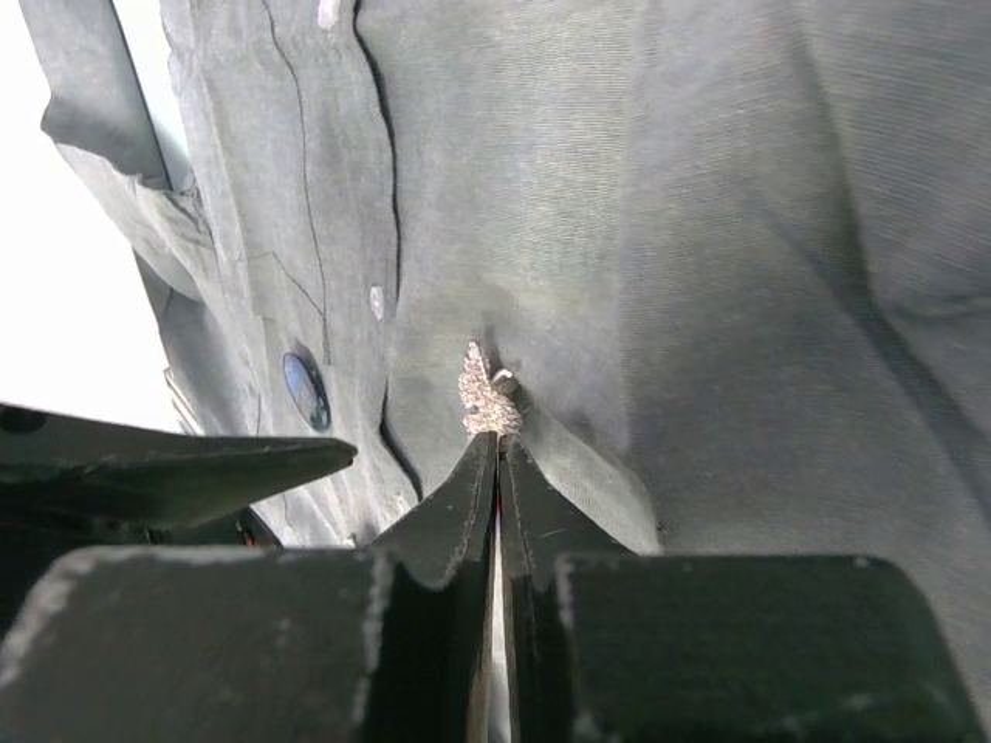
Q1. Which way must you shift to be aligned with the white button seen at 377,294: left or right?
A1. Left

Q2. By how much should the gripper move forward to bring its tips level with the white button seen at 377,294?
A2. ~7.2 centimeters

